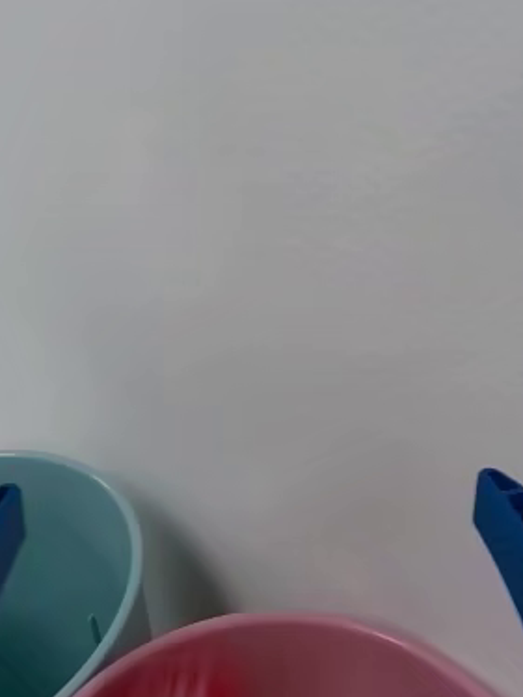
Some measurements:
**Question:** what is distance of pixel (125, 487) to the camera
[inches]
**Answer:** 14.6 inches

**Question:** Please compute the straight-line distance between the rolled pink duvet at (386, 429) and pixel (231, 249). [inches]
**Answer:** No rolled pink duvet in view, so I can't say.

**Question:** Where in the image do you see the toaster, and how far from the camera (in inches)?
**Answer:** This photo doesn't show any toaster.

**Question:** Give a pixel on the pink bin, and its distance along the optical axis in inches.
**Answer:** (363, 684), 10.3 inches

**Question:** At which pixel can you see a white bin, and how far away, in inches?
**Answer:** I don't see the white bin anywhere in the frame.

